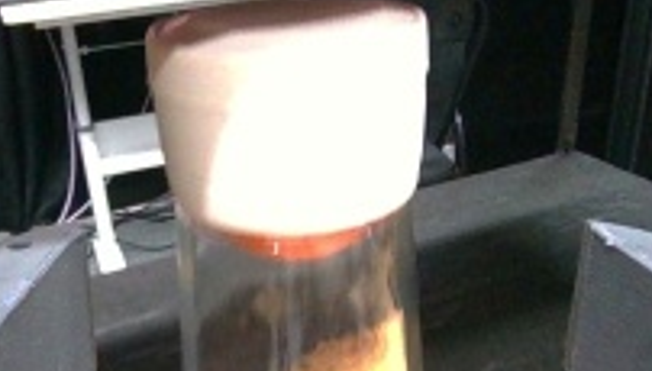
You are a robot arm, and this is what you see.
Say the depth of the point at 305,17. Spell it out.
fourteen centimetres

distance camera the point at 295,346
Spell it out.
sixteen centimetres

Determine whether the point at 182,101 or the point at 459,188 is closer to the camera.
the point at 182,101

